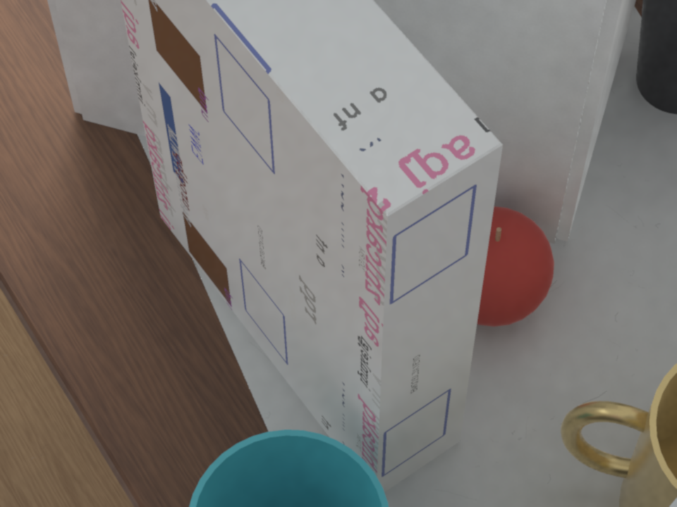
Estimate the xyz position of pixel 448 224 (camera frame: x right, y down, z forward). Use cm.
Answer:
(4.2, -1.1, 68.1)

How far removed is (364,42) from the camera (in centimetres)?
67.7

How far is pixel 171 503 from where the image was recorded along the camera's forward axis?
0.890 m

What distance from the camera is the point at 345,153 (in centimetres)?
65.3

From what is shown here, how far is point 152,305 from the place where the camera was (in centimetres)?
94.3

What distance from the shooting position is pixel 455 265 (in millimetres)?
717

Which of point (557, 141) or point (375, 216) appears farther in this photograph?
point (557, 141)

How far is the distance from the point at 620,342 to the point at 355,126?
32.2cm

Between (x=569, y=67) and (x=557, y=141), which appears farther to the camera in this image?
(x=557, y=141)

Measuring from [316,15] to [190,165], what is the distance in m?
0.185

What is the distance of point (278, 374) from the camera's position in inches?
36.36

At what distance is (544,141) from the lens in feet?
2.879

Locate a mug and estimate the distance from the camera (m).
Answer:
(647, 458), 0.809 m

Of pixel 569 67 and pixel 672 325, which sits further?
pixel 672 325

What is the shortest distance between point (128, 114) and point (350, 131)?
0.345 m

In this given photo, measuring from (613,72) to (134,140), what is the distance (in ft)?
0.877

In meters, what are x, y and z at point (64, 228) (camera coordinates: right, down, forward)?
(-0.149, -0.014, 0.966)

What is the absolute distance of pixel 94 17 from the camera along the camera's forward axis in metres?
0.904
